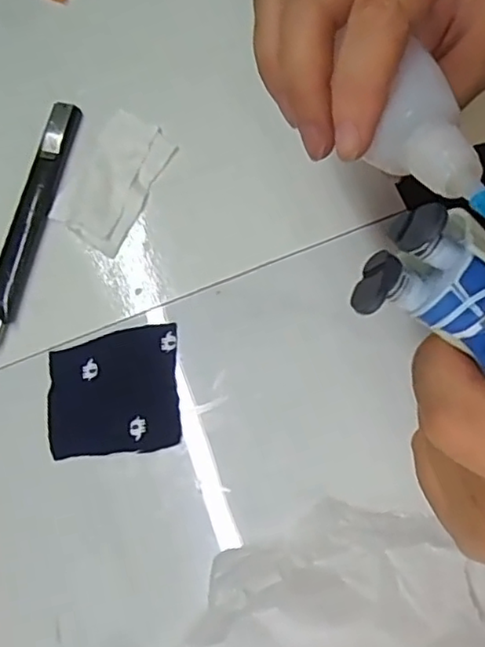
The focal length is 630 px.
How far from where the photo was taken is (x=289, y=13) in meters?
0.18

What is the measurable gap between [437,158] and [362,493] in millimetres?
155

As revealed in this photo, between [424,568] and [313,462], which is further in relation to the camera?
[313,462]

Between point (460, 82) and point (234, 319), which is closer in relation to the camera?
point (460, 82)

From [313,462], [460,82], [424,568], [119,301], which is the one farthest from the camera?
[119,301]

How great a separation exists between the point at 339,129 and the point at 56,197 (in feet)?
0.62

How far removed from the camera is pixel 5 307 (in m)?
0.30

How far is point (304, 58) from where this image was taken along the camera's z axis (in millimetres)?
182

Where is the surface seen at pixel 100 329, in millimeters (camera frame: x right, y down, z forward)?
(-69, 3, 305)

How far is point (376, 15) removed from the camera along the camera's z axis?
6.57 inches

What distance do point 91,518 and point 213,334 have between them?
0.10 metres

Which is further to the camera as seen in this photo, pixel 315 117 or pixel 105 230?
pixel 105 230

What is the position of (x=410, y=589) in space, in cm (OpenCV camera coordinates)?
(6.4, 10.2, 25.0)

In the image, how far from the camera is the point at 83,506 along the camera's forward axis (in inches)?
11.27

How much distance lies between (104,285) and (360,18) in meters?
0.19

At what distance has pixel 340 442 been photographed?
0.28 meters

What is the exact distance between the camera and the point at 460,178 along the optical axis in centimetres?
16.5

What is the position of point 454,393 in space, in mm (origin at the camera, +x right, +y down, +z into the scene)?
(48, 16, 146)

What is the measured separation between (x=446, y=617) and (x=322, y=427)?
0.09 metres

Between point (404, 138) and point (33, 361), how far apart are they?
0.684 feet

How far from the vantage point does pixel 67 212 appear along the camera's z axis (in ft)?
1.05

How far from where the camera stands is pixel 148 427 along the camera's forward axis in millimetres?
290

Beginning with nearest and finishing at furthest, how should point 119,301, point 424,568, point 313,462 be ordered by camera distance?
point 424,568 → point 313,462 → point 119,301
